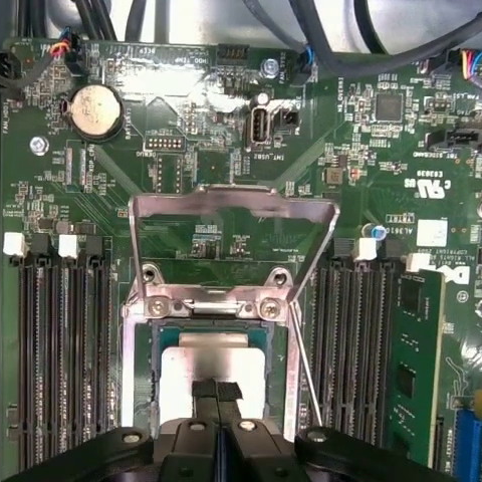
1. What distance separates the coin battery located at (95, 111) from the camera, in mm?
approximately 161 mm
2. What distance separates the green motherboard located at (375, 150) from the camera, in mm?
approximately 172 mm
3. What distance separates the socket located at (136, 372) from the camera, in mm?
approximately 172 mm
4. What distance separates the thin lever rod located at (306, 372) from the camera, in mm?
approximately 175 mm
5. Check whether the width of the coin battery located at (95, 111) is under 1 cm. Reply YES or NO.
NO
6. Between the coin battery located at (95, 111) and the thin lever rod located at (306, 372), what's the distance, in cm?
approximately 14 cm
